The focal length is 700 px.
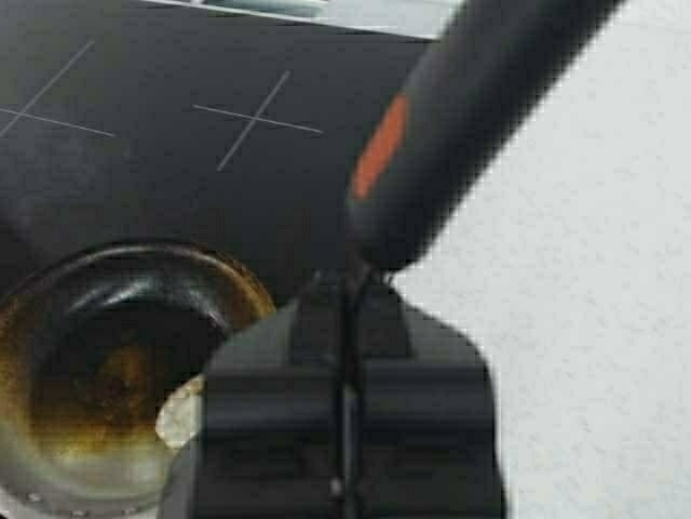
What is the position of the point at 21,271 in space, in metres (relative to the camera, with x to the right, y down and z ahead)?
(-0.265, 0.019, 0.517)

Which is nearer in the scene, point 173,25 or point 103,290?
point 103,290

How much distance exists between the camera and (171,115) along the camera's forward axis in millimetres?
610

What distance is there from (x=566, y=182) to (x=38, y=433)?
0.405m

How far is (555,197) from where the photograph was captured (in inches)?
20.47

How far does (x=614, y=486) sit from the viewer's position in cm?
39.1

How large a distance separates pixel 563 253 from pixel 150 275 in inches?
11.34

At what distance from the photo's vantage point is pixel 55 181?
57.4 cm

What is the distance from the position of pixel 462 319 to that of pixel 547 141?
0.180 metres

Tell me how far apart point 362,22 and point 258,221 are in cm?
25.6

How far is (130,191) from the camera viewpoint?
55.7 centimetres

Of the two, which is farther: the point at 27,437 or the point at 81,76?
the point at 81,76

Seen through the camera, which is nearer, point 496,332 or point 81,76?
point 496,332

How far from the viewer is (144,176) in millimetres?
566

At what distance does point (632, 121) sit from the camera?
22.00 inches

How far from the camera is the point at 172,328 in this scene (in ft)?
1.537

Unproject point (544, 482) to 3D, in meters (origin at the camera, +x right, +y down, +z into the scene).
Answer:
(0.097, 0.135, 0.396)

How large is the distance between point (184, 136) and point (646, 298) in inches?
15.31

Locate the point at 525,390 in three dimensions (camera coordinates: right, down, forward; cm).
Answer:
(9.3, 9.0, 43.0)

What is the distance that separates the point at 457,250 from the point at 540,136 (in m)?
0.132

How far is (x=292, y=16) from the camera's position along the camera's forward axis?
685 mm
